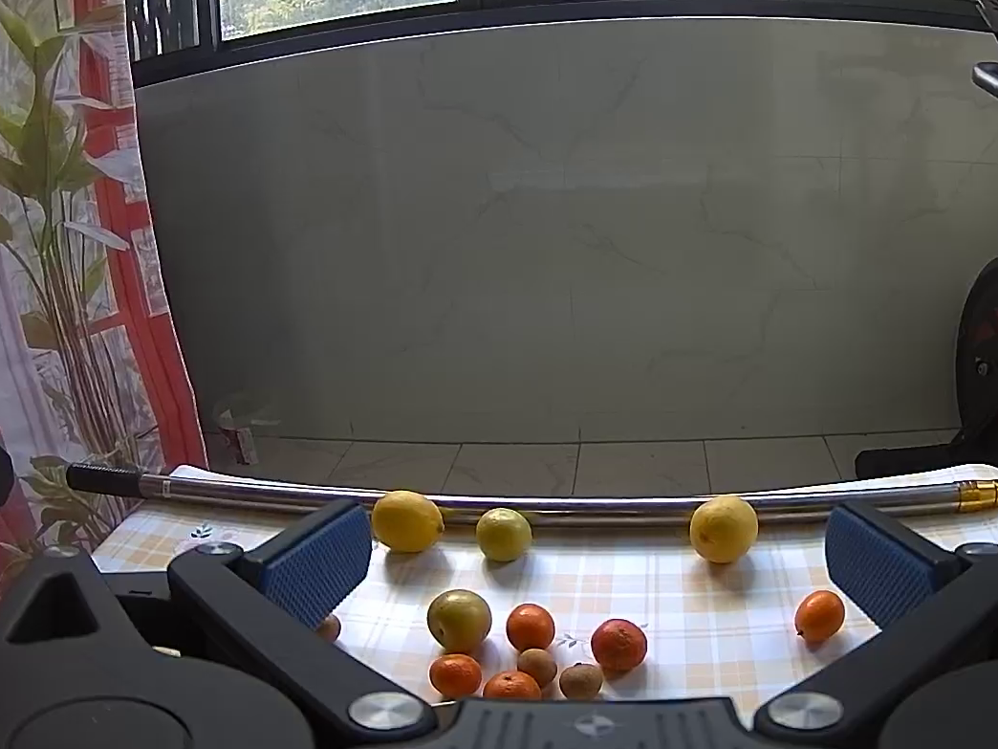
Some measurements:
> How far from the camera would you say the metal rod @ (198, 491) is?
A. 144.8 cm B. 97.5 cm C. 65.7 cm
C
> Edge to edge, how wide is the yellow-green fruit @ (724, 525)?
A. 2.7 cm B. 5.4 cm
B
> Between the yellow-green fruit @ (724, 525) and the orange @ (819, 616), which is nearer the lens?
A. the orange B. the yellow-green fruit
A
